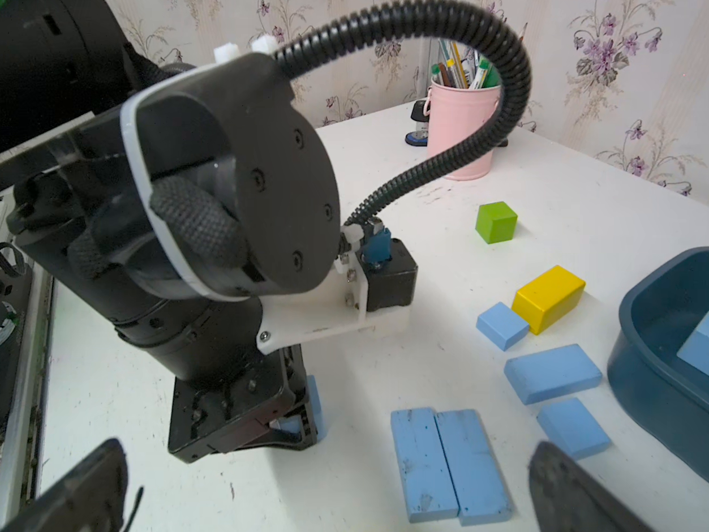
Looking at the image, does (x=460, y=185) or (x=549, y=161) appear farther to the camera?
(x=549, y=161)

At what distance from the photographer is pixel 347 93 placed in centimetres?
75.0

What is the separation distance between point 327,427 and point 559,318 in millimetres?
224

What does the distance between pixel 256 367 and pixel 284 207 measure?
0.110 m

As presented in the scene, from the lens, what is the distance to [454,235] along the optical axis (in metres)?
0.447

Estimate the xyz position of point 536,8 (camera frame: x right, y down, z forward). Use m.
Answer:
(0.287, -0.384, 0.608)

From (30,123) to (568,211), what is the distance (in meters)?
0.516

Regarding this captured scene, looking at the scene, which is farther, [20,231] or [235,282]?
[20,231]

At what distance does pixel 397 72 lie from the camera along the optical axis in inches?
30.79

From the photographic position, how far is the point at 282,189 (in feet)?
0.345

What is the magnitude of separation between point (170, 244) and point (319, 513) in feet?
0.695

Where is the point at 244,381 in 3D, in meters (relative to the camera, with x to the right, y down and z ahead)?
(-0.055, 0.053, 0.189)

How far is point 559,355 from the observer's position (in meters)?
0.312

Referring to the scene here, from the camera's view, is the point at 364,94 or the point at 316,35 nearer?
the point at 316,35

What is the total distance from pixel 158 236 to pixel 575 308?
1.216 feet

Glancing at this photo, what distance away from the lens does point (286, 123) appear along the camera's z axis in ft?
0.352

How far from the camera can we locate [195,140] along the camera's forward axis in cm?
9.0

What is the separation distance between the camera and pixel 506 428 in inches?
11.25

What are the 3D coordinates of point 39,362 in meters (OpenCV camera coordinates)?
(-0.283, 0.080, 0.327)

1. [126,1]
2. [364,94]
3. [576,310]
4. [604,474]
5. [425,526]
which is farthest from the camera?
[364,94]

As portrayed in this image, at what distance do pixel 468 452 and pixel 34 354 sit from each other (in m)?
0.369

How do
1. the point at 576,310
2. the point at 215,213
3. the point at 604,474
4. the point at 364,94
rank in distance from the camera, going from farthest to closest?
the point at 364,94 → the point at 576,310 → the point at 604,474 → the point at 215,213

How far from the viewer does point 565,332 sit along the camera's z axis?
34.7cm
